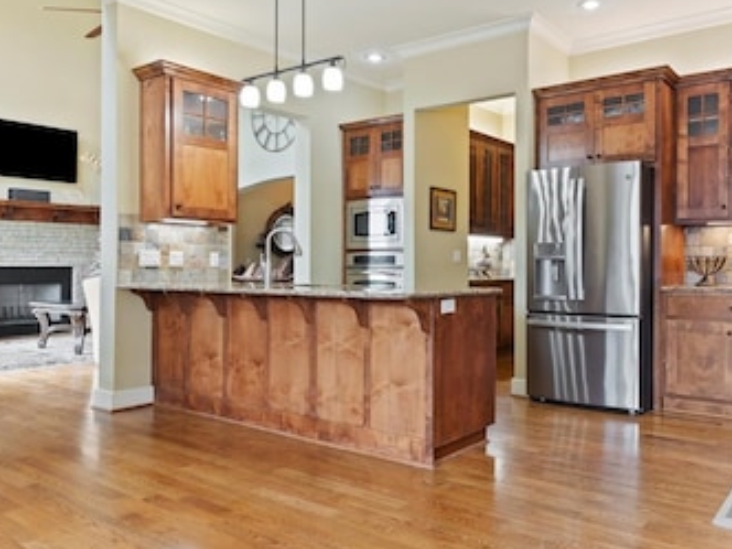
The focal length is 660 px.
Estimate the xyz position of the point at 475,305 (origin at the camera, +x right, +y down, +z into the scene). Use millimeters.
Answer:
(647, 179, 3787)

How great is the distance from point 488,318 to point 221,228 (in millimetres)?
2686

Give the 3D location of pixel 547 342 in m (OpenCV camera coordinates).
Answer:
(1.38, 0.52, 4.84)

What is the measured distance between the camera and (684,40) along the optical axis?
4.93 meters

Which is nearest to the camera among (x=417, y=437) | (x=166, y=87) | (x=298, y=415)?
(x=417, y=437)

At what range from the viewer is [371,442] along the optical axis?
376 centimetres

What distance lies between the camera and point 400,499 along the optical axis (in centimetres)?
300

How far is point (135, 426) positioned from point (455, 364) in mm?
2255

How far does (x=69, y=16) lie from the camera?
34.2 feet

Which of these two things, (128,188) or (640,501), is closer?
(640,501)

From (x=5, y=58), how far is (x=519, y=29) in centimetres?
786

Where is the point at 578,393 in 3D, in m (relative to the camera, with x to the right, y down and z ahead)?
(1.56, 0.87, 4.66)

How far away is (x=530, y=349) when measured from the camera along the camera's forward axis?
4945mm

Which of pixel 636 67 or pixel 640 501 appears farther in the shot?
pixel 636 67

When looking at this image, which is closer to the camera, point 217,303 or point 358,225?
point 217,303

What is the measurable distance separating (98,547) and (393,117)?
4850 mm

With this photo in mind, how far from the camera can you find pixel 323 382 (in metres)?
4.03

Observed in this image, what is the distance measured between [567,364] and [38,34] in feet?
30.1

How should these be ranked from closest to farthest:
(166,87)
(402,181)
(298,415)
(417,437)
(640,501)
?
1. (640,501)
2. (417,437)
3. (298,415)
4. (166,87)
5. (402,181)

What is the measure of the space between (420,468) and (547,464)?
675 millimetres

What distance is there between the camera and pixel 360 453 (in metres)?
3.78

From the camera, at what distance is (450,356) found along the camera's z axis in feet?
11.8

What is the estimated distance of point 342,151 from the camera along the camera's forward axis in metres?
7.04
